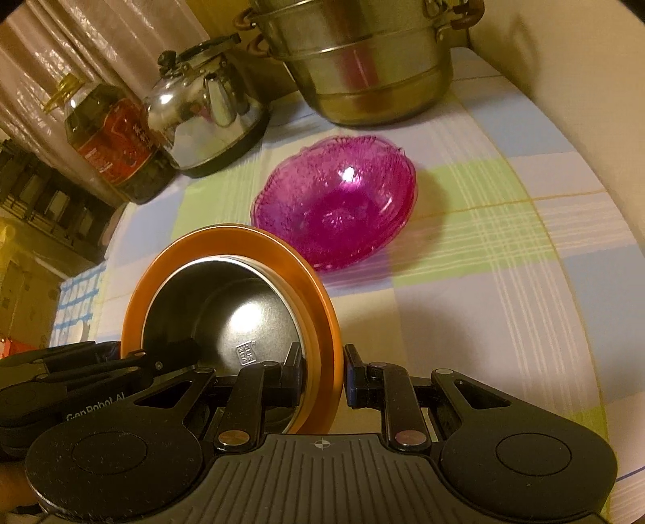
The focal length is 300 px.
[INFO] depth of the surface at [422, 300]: 27.5 cm
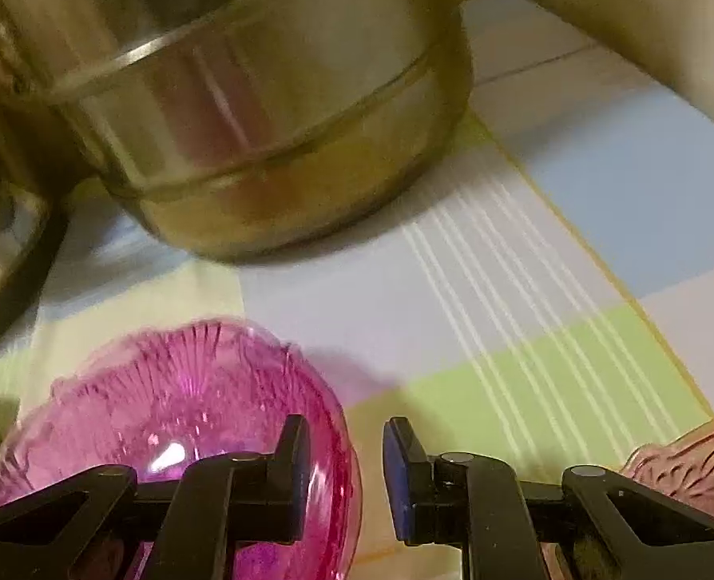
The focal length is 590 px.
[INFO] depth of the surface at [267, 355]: 24.0 cm
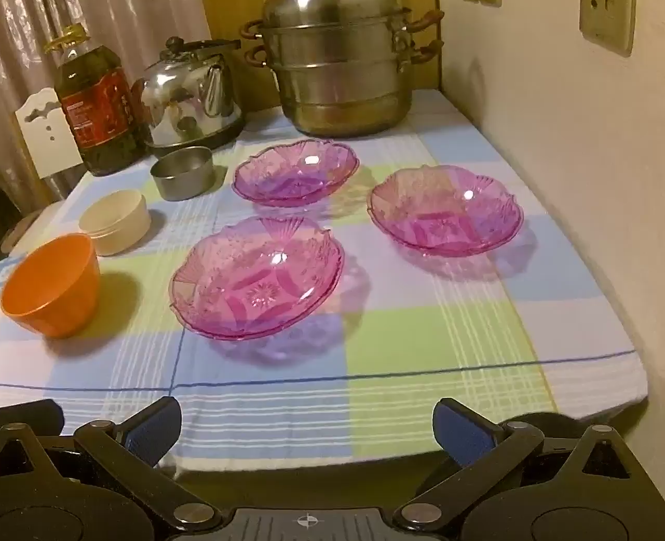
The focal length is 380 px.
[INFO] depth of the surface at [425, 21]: 52.3 cm
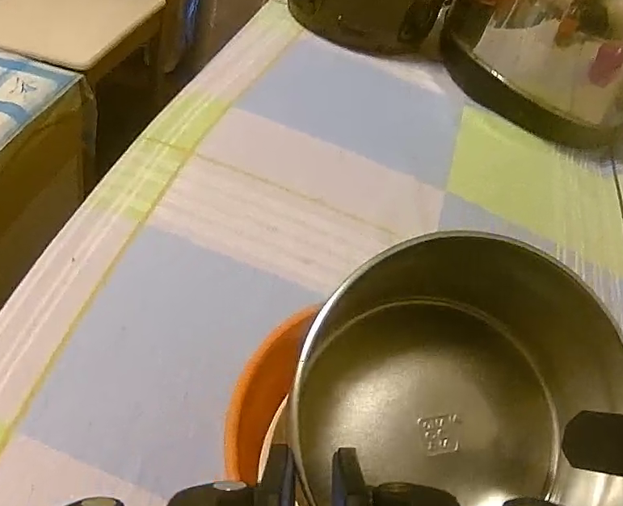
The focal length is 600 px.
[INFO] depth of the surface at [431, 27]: 59.7 cm
